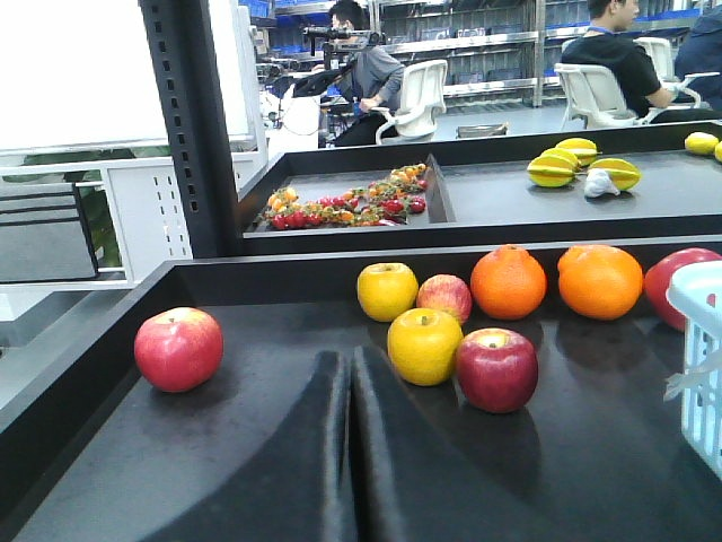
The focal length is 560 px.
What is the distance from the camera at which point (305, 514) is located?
61mm

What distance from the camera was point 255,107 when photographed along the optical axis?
1527mm

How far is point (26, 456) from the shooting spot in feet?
1.675

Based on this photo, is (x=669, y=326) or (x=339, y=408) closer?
(x=339, y=408)

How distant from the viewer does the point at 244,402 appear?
61.4cm

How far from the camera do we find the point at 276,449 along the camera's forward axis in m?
0.078

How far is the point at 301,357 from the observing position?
0.693 metres

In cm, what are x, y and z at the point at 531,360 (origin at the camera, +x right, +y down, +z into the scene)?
(17.8, 10.8, 53.9)

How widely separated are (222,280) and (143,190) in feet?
2.877

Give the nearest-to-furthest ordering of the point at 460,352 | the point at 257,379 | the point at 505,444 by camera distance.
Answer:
1. the point at 505,444
2. the point at 460,352
3. the point at 257,379

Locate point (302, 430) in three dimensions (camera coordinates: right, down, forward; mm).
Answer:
(-7, 27, 83)

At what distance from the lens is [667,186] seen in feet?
3.970

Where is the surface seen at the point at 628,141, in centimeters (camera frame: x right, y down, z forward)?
(75.2, -28.6, 149.7)

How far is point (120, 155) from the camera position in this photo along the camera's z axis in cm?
161.7

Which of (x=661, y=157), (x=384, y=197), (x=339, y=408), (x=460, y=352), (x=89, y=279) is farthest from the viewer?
(x=89, y=279)

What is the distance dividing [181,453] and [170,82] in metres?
0.504

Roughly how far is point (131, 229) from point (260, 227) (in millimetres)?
622

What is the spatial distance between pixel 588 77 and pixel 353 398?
9.293ft

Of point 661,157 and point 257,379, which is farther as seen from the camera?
point 661,157

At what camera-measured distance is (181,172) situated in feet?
2.693

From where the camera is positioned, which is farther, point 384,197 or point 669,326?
point 384,197

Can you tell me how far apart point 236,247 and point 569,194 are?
2.449 ft

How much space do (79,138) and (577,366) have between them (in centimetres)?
149.8
